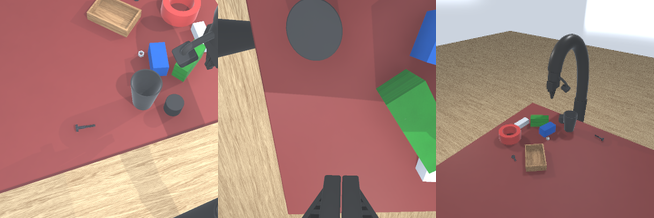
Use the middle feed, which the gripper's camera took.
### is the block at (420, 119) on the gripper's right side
yep

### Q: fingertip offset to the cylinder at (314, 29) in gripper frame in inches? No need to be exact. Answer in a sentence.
The fingertips need to go 1 inch to the left, 3 inches up and 4 inches forward.

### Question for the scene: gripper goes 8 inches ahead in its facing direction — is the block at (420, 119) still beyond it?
nope

